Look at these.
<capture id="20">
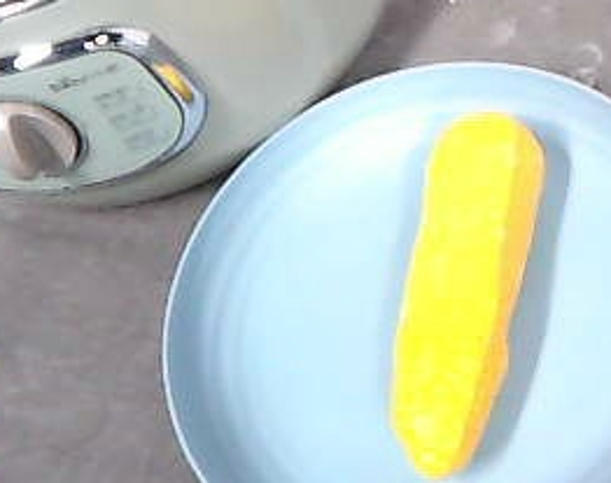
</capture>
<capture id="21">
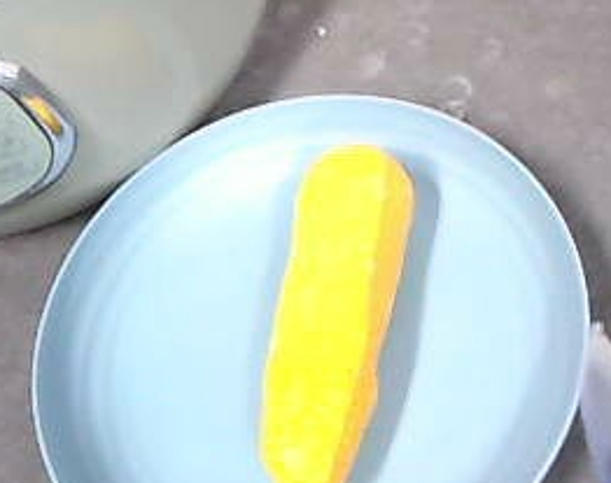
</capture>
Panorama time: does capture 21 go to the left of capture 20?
No.
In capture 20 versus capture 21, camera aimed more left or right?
Left.
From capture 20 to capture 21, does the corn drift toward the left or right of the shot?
Left.
